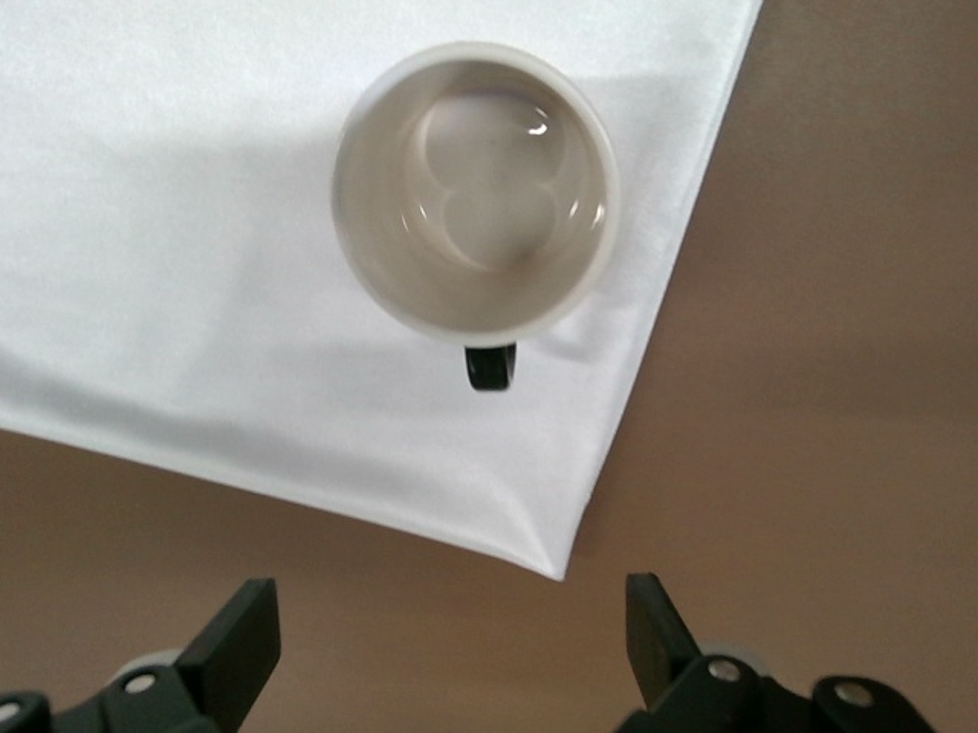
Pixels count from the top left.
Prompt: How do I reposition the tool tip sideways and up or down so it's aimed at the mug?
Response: 0.4 cm right, then 12.9 cm up

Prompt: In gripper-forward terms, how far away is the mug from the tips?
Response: about 12.0 cm

